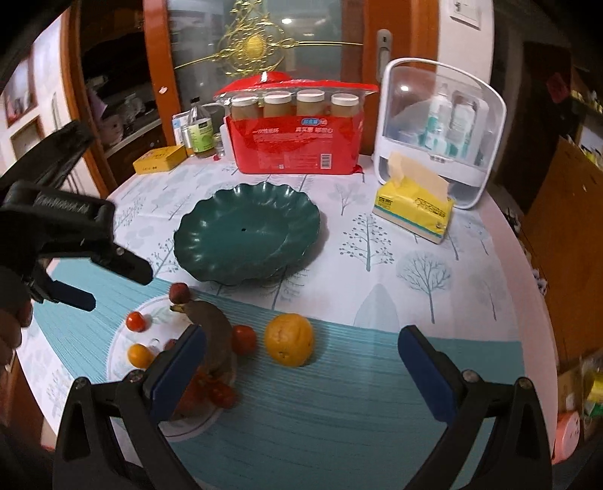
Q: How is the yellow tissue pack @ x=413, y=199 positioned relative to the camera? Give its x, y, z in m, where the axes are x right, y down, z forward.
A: (0.183, -0.098, 0.340)
